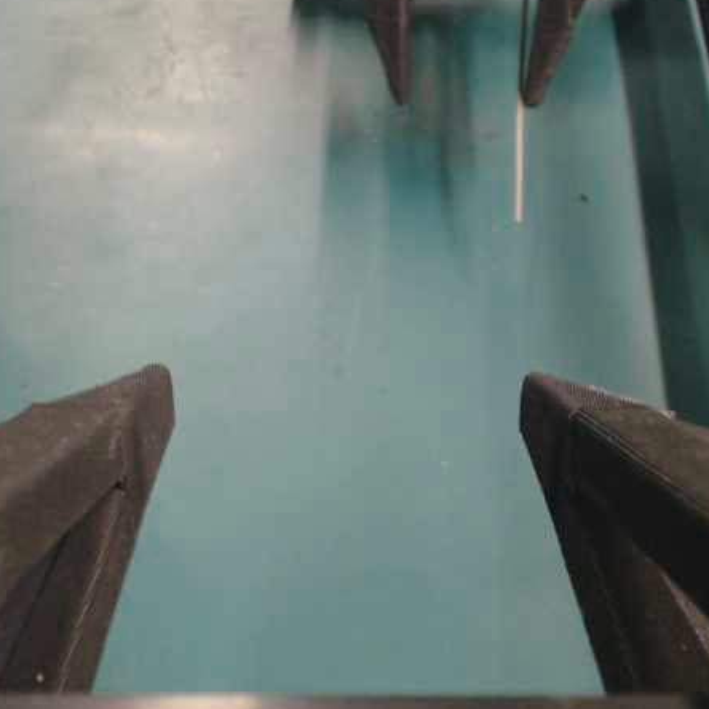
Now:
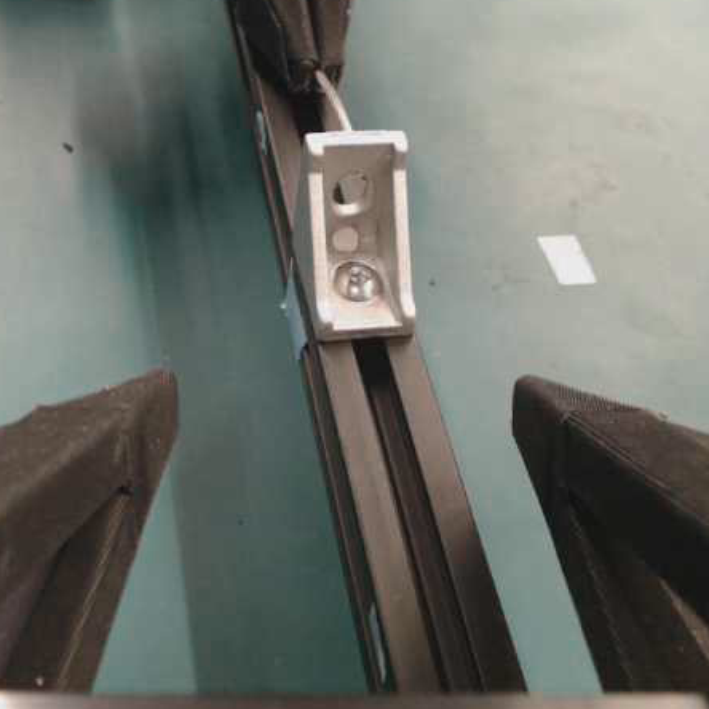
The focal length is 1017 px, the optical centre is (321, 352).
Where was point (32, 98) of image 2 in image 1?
[555, 150]
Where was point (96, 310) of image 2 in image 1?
[611, 332]
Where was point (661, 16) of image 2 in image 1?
out of view
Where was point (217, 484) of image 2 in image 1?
hidden
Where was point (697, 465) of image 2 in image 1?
on the gripper
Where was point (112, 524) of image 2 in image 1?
on the gripper
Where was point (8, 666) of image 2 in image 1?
on the gripper
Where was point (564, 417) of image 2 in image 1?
on the gripper
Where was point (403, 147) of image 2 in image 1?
out of view
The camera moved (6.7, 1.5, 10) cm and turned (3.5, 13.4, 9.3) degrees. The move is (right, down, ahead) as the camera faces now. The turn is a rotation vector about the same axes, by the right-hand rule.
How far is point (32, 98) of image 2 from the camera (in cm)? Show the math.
In image 1: (555, 150)
Lens distortion: small
With the camera's turn undone = (555, 150) rotated by (-3.5, -13.4, -9.3) degrees = (284, 203)
Parallax in x = 284 - 32 = 252 px
Pixels from centre = 284 - 321 = -37 px
Depth = (focal length * move right - pixels from centre * move ahead) / parallax = (1017 * 6.7 - (-37) * 10) / 252 = (6813.9 - (-370)) / 252 = 7183.9 / 252 = 28.5 cm
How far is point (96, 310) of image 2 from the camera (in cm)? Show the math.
In image 1: (611, 332)
Lens distortion: small
With the camera's turn undone = (611, 332) rotated by (-3.5, -13.4, -9.3) degrees = (365, 368)
Parallax in x = 365 - 96 = 269 px
Pixels from centre = 365 - 321 = 44 px
Depth = (focal length * move right - pixels from centre * move ahead) / parallax = (1017 * 6.7 - 44 * 10) / 269 = (6813.9 - 440) / 269 = 6373.9 / 269 = 23.7 cm
